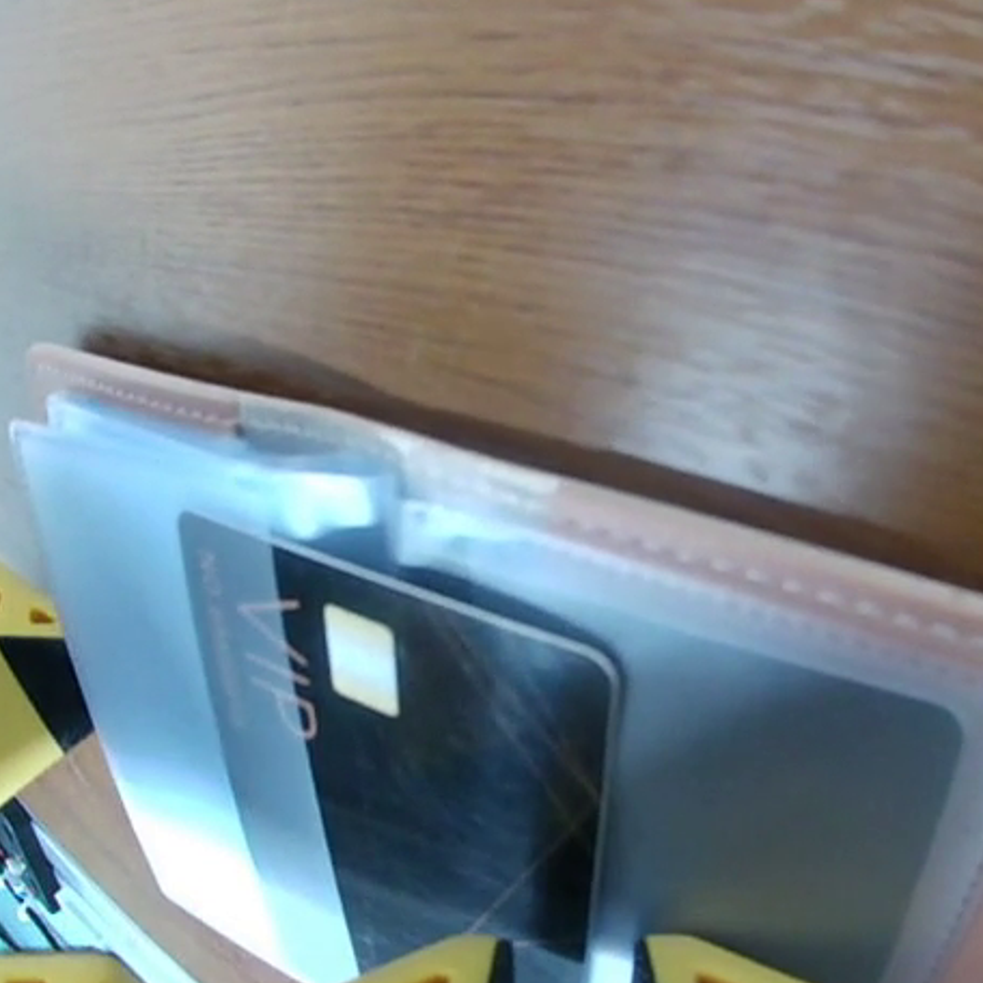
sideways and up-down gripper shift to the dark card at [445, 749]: left 0.018 m, then up 0.021 m
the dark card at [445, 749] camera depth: 0.089 m
